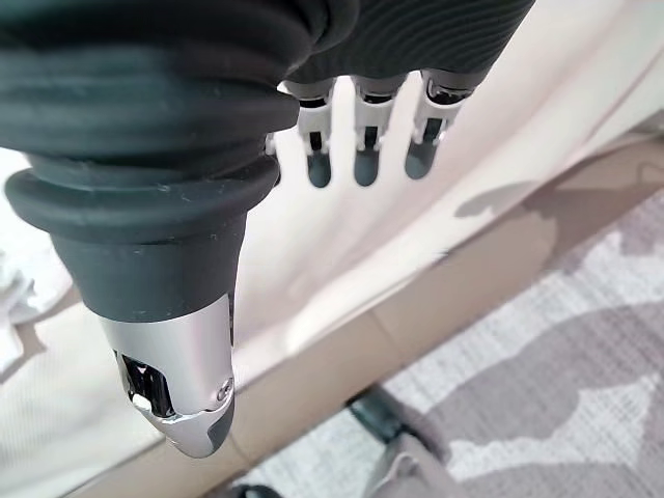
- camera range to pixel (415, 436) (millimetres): 534
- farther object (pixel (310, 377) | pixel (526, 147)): pixel (310, 377)
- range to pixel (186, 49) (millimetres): 41
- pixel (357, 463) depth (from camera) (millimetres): 530
